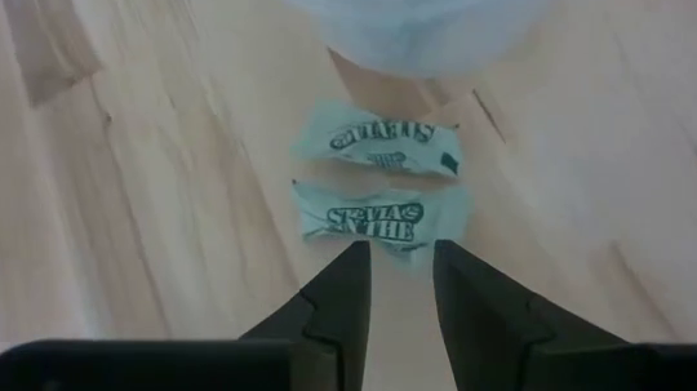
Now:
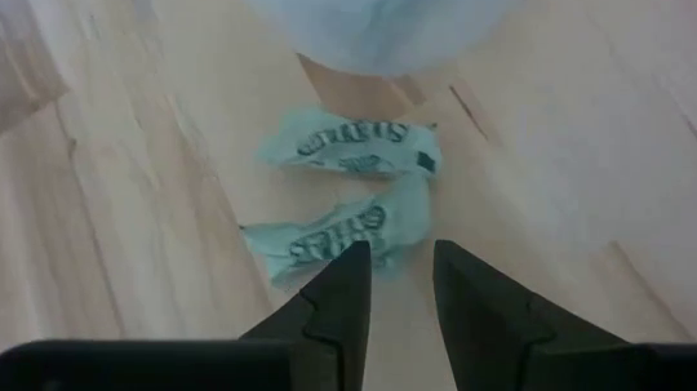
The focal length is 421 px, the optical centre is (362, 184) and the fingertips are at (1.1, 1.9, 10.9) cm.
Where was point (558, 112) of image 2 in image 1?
[572, 122]
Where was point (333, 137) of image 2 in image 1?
[364, 133]
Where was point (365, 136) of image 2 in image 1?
[394, 134]
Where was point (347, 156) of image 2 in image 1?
[376, 152]
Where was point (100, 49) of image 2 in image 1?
[134, 28]
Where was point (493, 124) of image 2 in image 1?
[511, 128]
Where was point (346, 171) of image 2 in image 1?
[373, 165]
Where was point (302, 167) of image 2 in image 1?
[334, 159]
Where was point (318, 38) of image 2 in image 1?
[349, 41]
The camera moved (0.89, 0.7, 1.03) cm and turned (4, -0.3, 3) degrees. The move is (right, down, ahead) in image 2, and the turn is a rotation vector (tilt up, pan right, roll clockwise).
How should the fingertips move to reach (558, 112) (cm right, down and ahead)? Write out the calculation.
Match in image 1: (572, 122)
Lens distortion: small
Corrected for the turn = (572, 122) rotated by (-4, 0.3, -3) degrees = (570, 141)
Shift in y = 141 - 112 = 29 px
Pixels from centre = 141 - 184 = -43 px
Depth = (focal length * move down - pixels from centre * move ahead) / shift = (421 * 0.7 - (-43) * 1.03) / 29 = (294.7 - (-44.29)) / 29 = 338.99 / 29 = 11.7 cm
Right of the camera = (x - centre x) * depth / focal length = (558 - 362) * 11.7 / 421 = 5.4 cm
Down from the camera = (y - centre y) * depth / focal length = (112 - 184) * 11.7 / 421 = -2.0 cm
From the fingertips = (right, down, depth) - fingertips = (5.4, -2.0, 11.7) - (1.1, 1.9, 10.9) = (4.3, -3.9, 0.8) cm
Would closing now pinch that exact spot? no
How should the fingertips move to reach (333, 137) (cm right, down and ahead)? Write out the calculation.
Match in image 1: (364, 133)
Lens distortion: small
Corrected for the turn = (364, 133) rotated by (-4, 0.3, -3) degrees = (364, 163)
Shift in x = 364 - 333 = 31 px
Pixels from centre = 364 - 362 = 2 px
Depth = (focal length * move right - pixels from centre * move ahead) / shift = (421 * 0.89 - 2 * 1.03) / 31 = (374.69 - 2.06) / 31 = 372.63 / 31 = 12.0 cm
Right of the camera = (x - centre x) * depth / focal length = (333 - 362) * 12.0 / 421 = -0.8 cm
Down from the camera = (y - centre y) * depth / focal length = (137 - 184) * 12.0 / 421 = -1.3 cm
From the fingertips = (right, down, depth) - fingertips = (-0.8, -1.3, 12.0) - (1.1, 1.9, 10.9) = (-1.9, -3.2, 1.1) cm
Would closing now pinch that exact spot? no
